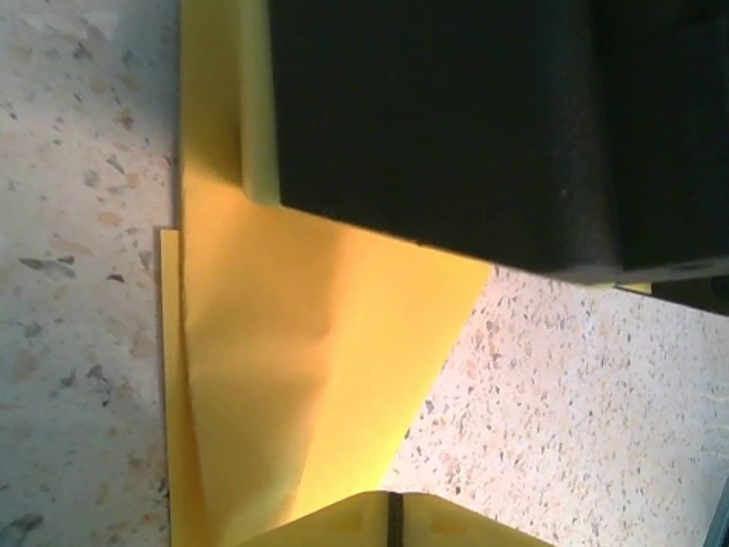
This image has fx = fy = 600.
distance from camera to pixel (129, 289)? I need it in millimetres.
Approximately 91 mm
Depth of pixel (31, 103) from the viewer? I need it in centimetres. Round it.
Approximately 8 cm
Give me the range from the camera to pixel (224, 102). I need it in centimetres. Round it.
Approximately 10 cm
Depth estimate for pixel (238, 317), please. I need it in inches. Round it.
Approximately 4 in
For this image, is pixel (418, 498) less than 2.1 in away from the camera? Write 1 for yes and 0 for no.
0
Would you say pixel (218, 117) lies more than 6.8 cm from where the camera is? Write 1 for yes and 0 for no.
1
